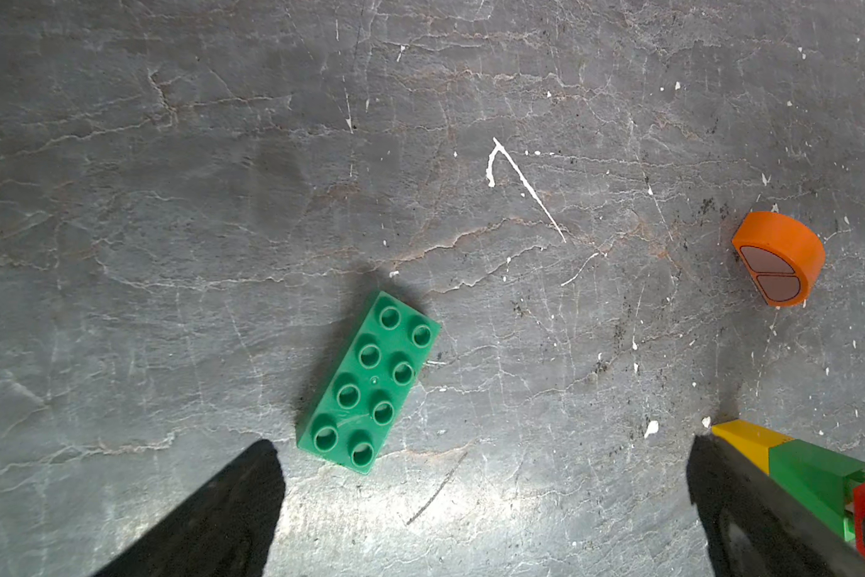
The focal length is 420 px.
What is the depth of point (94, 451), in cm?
15.0
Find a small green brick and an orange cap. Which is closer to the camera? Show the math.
Small green brick: pixel (366, 391), depth ≈ 17.3 cm
Orange cap: pixel (781, 252), depth ≈ 29.0 cm
Compare the depths: 17.3 < 29.0
Answer: small green brick
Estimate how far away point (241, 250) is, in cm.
17.4
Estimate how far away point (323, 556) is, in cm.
18.1
